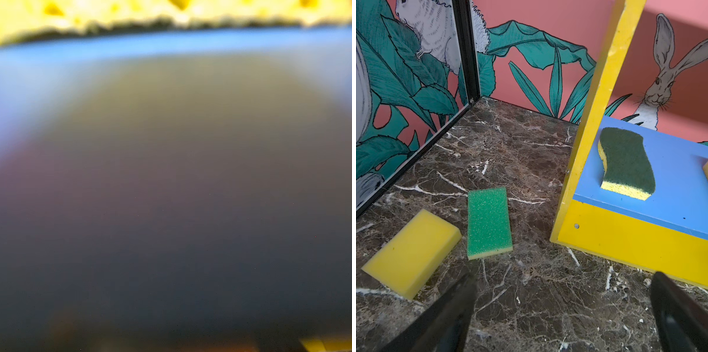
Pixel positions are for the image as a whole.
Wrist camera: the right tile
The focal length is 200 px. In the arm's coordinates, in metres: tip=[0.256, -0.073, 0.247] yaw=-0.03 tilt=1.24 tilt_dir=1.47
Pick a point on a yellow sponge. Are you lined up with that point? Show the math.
Yellow sponge: at (414, 252)
Where the gripper would land if it went straight down: (520, 342)
Error right in the picture ≈ -0.163 m
Error up in the picture ≈ 0.090 m
Picture right, in the arm's axes = (cos(yaw), sin(yaw)) = (cos(-0.03), sin(-0.03)) = (1.000, -0.030)
Picture up, in the arm's axes = (-sin(yaw), cos(yaw)) = (0.030, 1.000)
Move = error right · picture right + error up · picture up = -0.163 · (1.000, -0.030) + 0.090 · (0.030, 1.000) = (-0.160, 0.095) m
Target = tip + move = (0.256, -0.073) + (-0.160, 0.095) = (0.096, 0.022) m
Distance to move = √((-0.160)² + 0.095²) = 0.186 m
Lined up (within 0.02 m)? 0.186 ≥ 0.02, so no
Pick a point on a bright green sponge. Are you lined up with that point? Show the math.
Bright green sponge: at (488, 222)
Where the gripper would land if it went straight down: (520, 342)
Error right in the picture ≈ -0.075 m
Error up in the picture ≈ 0.150 m
Picture right, in the arm's axes = (cos(yaw), sin(yaw)) = (cos(-0.03), sin(-0.03)) = (1.000, -0.030)
Picture up, in the arm's axes = (-sin(yaw), cos(yaw)) = (0.030, 1.000)
Move = error right · picture right + error up · picture up = -0.075 · (1.000, -0.030) + 0.150 · (0.030, 1.000) = (-0.070, 0.152) m
Target = tip + move = (0.256, -0.073) + (-0.070, 0.152) = (0.186, 0.079) m
Distance to move = √((-0.070)² + 0.152²) = 0.167 m
Lined up (within 0.02 m)? 0.167 ≥ 0.02, so no
